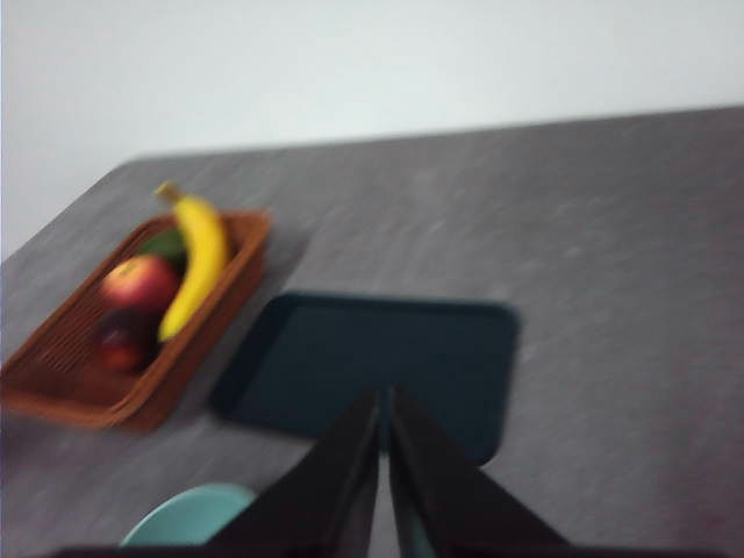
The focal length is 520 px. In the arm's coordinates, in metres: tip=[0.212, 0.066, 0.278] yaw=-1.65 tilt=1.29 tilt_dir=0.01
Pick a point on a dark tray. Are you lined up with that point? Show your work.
Dark tray: pixel (372, 367)
Spot straight below the gripper: below the picture
Gap right in the picture ≈ -0.081 m
Gap up in the picture ≈ 0.242 m
Picture right, in the arm's axes = (cos(yaw), sin(yaw)) = (cos(-1.65), sin(-1.65)) = (-0.079, -0.997)
Picture up, in the arm's axes = (-sin(yaw), cos(yaw)) = (0.997, -0.079)
Move = gap right × picture right + gap up × picture up = -0.081 × (-0.079, -0.997) + 0.242 × (0.997, -0.079) = (0.248, 0.062) m
Target = tip + move = (0.212, 0.066) + (0.248, 0.062) = (0.460, 0.128) m
Length of the move = √(0.248² + 0.062²) = 0.256 m
Lined up (within 0.02 m)? 0.256 ≥ 0.02, so no
